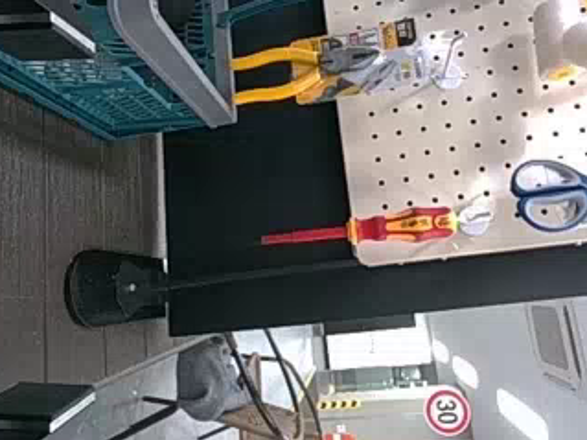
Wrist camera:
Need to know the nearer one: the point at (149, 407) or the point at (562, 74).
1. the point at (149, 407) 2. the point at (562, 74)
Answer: 2
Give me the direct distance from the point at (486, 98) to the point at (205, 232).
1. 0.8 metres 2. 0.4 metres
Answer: 2
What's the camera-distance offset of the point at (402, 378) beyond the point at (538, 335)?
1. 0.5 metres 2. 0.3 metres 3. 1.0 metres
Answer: 3
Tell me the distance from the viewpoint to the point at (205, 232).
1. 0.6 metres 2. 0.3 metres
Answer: 1
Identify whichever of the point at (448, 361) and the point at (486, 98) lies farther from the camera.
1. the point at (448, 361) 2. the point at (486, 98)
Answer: 1
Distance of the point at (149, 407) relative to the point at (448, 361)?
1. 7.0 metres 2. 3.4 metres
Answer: 2
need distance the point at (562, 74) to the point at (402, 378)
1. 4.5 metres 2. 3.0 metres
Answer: 1
